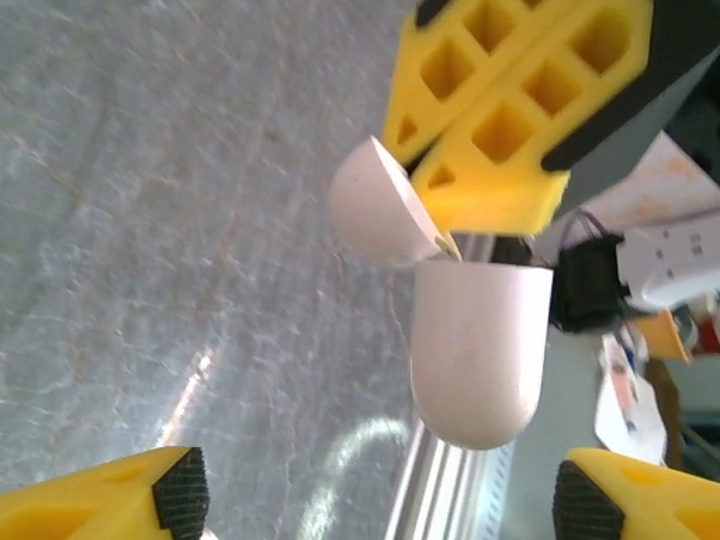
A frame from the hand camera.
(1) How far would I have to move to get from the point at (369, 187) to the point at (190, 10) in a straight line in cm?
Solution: 29.8
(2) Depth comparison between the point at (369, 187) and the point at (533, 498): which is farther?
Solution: point at (533, 498)
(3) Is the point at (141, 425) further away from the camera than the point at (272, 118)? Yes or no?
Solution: No.
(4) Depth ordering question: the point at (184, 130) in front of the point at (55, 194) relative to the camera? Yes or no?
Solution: No.
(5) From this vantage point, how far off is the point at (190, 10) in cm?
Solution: 32.7
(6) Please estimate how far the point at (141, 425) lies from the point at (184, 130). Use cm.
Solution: 16.0
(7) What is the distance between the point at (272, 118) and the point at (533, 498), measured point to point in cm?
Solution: 47.8
